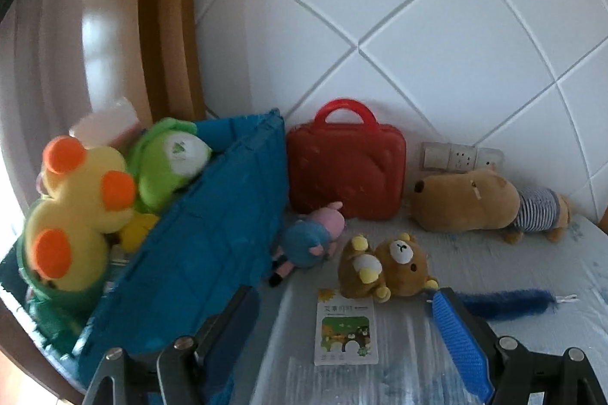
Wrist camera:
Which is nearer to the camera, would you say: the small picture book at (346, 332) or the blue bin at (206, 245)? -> The blue bin is the nearer one.
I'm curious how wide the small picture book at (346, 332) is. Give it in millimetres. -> That'd be about 103 mm.
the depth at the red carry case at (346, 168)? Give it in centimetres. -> 59.0 cm or so.
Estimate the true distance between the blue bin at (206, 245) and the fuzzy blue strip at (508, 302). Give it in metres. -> The distance is about 0.531 m.
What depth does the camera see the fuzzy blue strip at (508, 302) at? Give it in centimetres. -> 43.8 cm from the camera.
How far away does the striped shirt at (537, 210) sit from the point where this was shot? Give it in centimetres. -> Its depth is about 57.2 cm.
